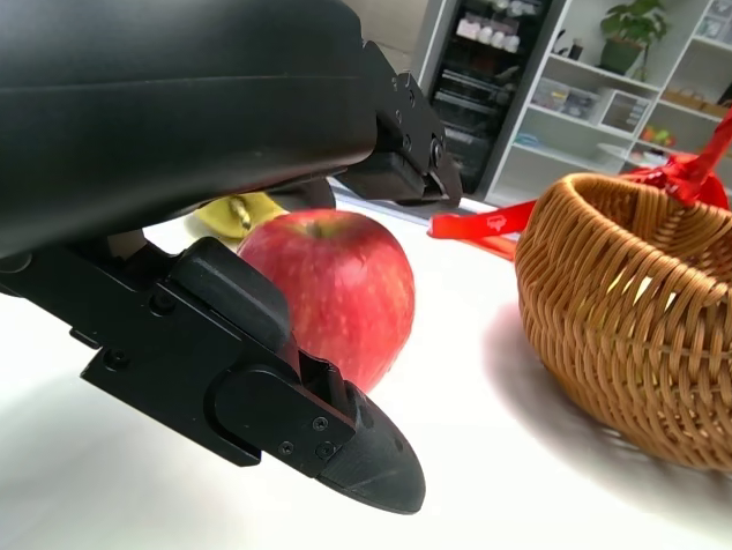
Operator: Is the distance from the camera to pixel (348,65) greater than the distance to pixel (685,305)? Format: JSON
Robot: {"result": false}
Operator: Is the distance from the camera to pixel (411,23) greater than the distance to pixel (637,37)? Format: JSON
Robot: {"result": false}
Operator: Is the distance from the camera to pixel (617,14) greater than the distance to the apple at (329,289)? Format: JSON
Robot: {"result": true}
Operator: Is the distance from the camera to pixel (506,408) greater than the distance to pixel (597,27)? Format: JSON
Robot: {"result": false}
